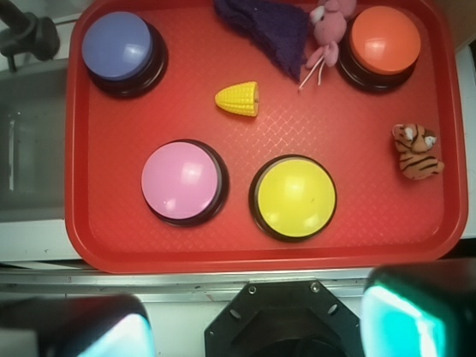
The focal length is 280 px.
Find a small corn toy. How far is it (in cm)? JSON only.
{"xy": [238, 98], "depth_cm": 26.1}
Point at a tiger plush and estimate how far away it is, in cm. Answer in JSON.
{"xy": [417, 153], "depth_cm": 25.7}
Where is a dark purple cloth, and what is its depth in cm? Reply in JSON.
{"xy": [266, 29], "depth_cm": 27.3}
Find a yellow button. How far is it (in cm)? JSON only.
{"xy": [293, 197], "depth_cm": 25.3}
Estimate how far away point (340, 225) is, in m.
0.286
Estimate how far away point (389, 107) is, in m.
0.290
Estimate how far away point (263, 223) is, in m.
0.265
